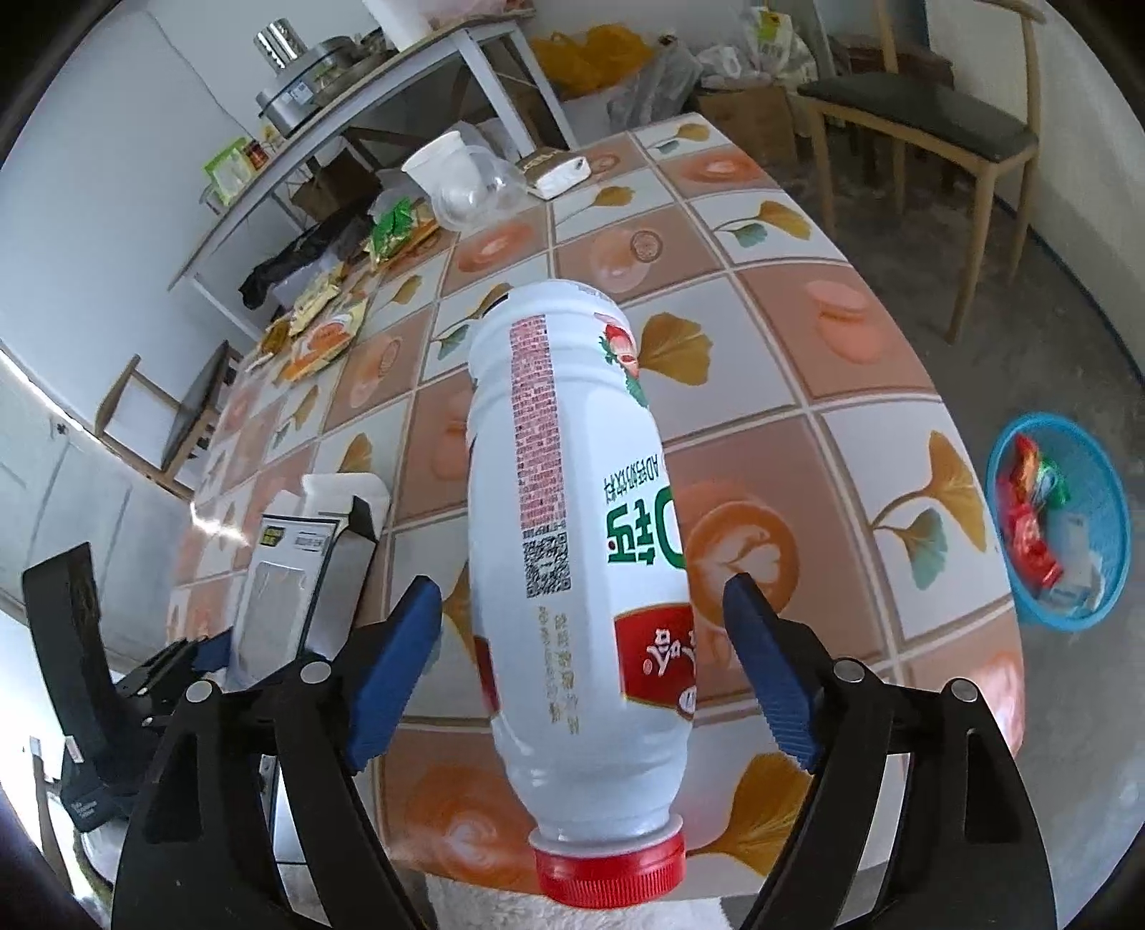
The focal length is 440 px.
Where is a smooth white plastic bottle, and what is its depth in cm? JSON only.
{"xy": [582, 614], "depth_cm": 9.0}
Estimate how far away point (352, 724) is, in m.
0.061
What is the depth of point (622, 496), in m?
0.103
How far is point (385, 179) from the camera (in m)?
1.183
